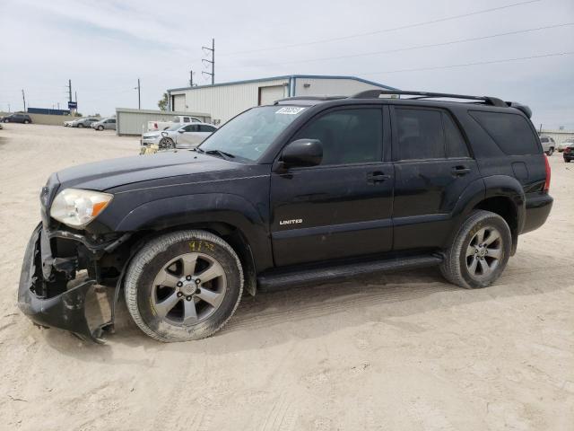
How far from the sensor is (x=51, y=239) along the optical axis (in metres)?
3.00

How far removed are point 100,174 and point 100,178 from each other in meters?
0.10

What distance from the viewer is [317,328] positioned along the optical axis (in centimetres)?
340

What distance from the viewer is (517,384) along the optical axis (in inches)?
108

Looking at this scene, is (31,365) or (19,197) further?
(19,197)

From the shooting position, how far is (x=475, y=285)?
171 inches

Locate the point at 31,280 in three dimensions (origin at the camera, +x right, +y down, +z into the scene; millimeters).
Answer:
(-1747, 445, 2938)

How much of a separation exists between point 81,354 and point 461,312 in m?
3.06

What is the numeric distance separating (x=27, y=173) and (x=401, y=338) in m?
11.2

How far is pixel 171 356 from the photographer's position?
9.54 ft

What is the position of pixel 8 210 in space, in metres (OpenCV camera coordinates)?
(-4.38, -0.08, 6.75)

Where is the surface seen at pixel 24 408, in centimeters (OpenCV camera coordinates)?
(-145, 106, 237)

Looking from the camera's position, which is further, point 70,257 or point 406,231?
point 406,231

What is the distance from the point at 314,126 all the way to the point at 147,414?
2.36 m

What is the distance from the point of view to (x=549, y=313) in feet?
12.7

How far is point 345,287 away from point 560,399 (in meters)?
1.98

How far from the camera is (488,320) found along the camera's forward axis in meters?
3.67

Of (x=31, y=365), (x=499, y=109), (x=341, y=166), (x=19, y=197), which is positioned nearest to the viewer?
(x=31, y=365)

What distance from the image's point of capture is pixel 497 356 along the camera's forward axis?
3.09 meters

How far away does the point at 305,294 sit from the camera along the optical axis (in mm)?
4020

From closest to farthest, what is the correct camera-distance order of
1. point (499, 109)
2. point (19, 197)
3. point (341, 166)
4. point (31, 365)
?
point (31, 365) → point (341, 166) → point (499, 109) → point (19, 197)

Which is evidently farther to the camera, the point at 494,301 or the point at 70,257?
the point at 494,301

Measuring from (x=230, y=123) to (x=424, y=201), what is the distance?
2.05 meters
